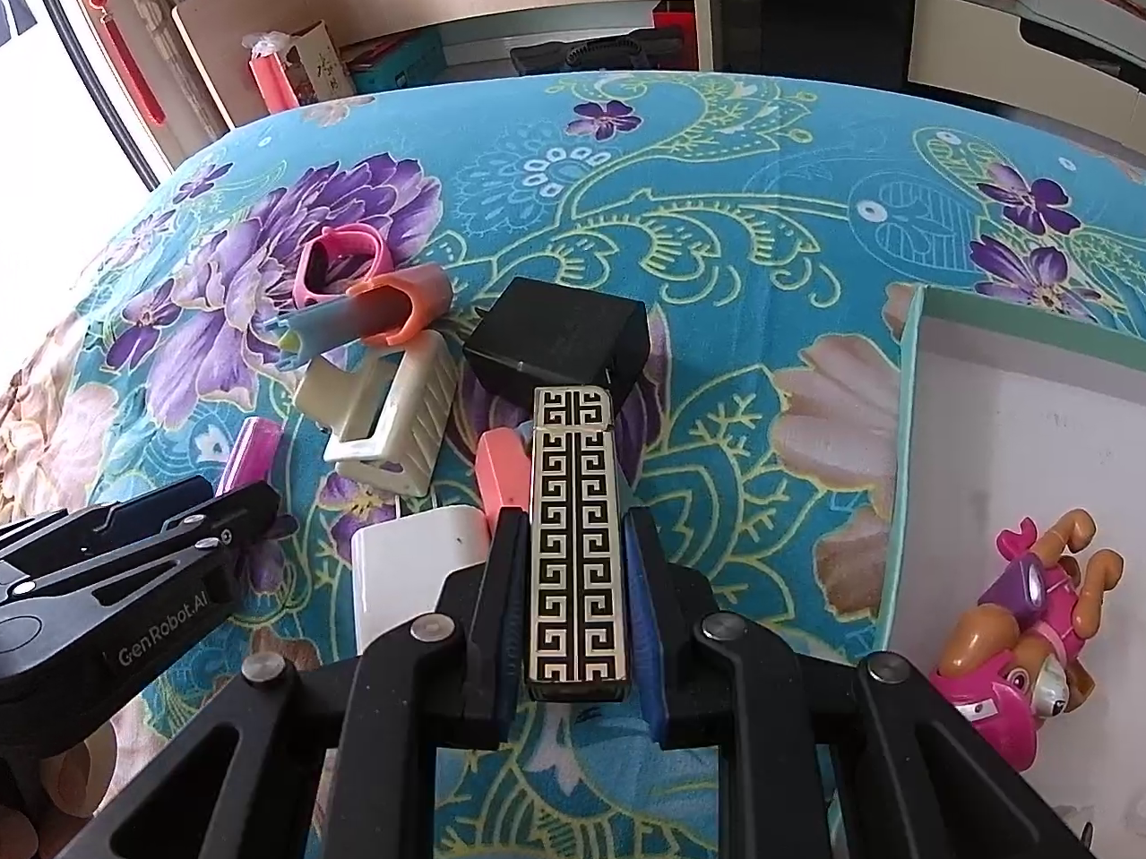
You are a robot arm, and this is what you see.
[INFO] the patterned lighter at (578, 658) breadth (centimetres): 1.8
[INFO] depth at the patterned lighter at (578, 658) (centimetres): 9.0
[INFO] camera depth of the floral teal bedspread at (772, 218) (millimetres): 222
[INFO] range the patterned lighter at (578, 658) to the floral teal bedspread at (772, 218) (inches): 7.9
